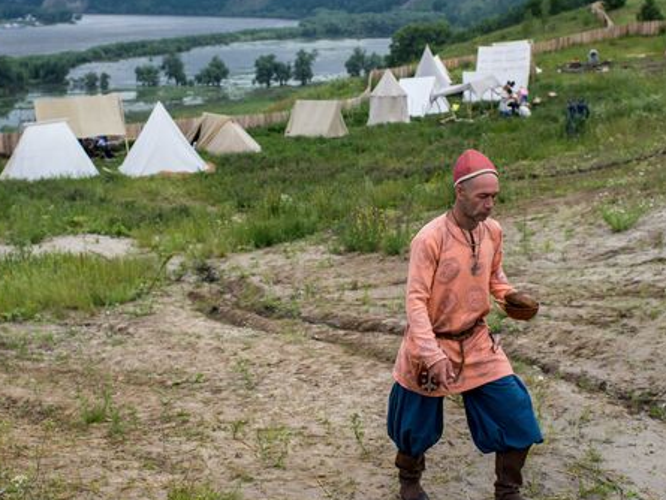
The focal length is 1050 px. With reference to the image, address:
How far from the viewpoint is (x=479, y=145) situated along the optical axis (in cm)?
2144

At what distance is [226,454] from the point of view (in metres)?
6.13

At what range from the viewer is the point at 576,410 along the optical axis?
6.51 metres

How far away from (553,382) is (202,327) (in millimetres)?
3586

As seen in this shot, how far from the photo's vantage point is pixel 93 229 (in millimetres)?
15576

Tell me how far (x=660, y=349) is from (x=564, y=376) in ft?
2.26

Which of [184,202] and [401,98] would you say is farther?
[401,98]

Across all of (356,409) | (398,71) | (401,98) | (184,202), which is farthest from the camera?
(398,71)

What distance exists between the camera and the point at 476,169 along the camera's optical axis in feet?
16.3

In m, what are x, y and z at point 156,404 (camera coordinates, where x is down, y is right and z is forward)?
(1.06, -1.21, 7.21)

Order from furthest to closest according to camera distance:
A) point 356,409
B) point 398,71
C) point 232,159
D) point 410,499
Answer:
point 398,71 → point 232,159 → point 356,409 → point 410,499

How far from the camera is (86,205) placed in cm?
1787

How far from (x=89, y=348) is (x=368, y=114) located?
76.4ft

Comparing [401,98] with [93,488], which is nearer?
[93,488]

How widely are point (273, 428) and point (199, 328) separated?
2.99 meters

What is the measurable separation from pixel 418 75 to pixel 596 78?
6.41 m

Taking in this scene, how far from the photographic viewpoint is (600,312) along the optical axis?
8.21 metres

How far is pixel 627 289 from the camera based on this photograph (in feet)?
28.8

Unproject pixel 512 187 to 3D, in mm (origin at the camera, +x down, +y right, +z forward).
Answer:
(-867, 2506, 14636)

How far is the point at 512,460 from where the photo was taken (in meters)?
4.98

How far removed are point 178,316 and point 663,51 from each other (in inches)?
1304

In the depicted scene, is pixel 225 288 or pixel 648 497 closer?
pixel 648 497

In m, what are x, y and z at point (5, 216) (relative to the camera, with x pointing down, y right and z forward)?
(-0.57, -5.58, 17.91)
